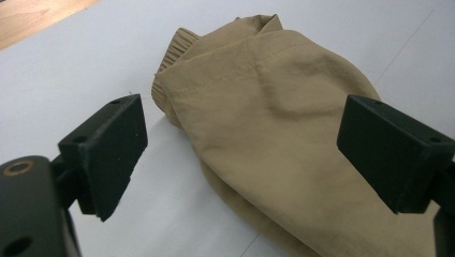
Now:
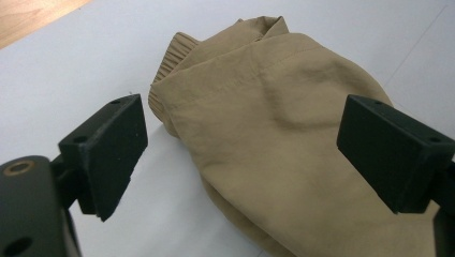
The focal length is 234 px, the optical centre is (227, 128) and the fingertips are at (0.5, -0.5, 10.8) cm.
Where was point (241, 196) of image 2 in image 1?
[240, 178]
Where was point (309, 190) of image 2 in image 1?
[304, 175]
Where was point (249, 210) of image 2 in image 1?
[249, 193]
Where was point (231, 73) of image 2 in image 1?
[229, 64]
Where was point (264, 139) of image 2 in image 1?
[260, 126]
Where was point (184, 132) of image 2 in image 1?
[185, 118]
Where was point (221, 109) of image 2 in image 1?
[220, 97]
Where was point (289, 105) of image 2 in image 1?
[282, 95]
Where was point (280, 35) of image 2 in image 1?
[274, 31]
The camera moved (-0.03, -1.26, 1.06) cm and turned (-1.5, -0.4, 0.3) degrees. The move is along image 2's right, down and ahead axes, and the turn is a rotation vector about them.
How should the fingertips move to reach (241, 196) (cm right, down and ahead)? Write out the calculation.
Match in image 1: (240, 178)
Lens distortion: small
Without the rotation = (240, 178) rotated by (1.5, 0.4, -0.3) degrees = (242, 172)
Disparity in y = 172 - 196 = -24 px
Pixels from centre = 172 - 128 = 44 px
Depth = (focal length * move down - pixels from centre * move ahead) / disparity = (234 * (-1.26) - 44 * 1.06) / (-24) = (-294.84 - 46.64) / (-24) = -341.48 / (-24) = 14.2 cm
Right of the camera = (x - centre x) * depth / focal length = (241 - 227) * 14.2 / 234 = 0.8 cm
Down from the camera = (y - centre y) * depth / focal length = (196 - 128) * 14.2 / 234 = 4.1 cm
Offset = (right, down, depth) - fingertips = (0.8, 4.1, 14.2) - (0.5, -0.5, 10.8) = (0.3, 4.6, 3.4) cm
Would closing now pinch that exact spot? no
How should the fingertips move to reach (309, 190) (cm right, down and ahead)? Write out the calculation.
Match in image 1: (304, 175)
Lens distortion: small
Without the rotation = (304, 175) rotated by (1.5, 0.4, -0.3) degrees = (306, 168)
Disparity in y = 168 - 190 = -22 px
Pixels from centre = 168 - 128 = 40 px
Depth = (focal length * move down - pixels from centre * move ahead) / disparity = (234 * (-1.26) - 40 * 1.06) / (-22) = (-294.84 - 42.4) / (-22) = -337.24 / (-22) = 15.3 cm
Right of the camera = (x - centre x) * depth / focal length = (309 - 227) * 15.3 / 234 = 5.4 cm
Down from the camera = (y - centre y) * depth / focal length = (190 - 128) * 15.3 / 234 = 4.1 cm
Offset = (right, down, depth) - fingertips = (5.4, 4.1, 15.3) - (0.5, -0.5, 10.8) = (4.9, 4.6, 4.5) cm
Would closing now pinch that exact spot? no
